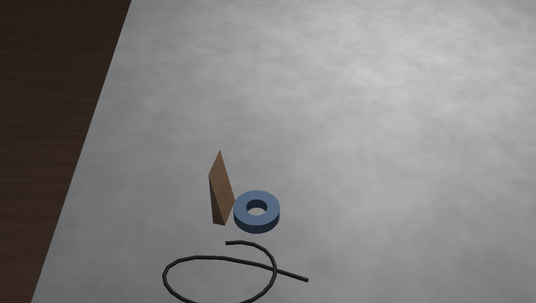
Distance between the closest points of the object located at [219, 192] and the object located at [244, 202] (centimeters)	0.6
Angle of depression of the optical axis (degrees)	43
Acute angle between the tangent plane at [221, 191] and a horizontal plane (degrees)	80
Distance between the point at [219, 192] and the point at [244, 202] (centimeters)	5.3
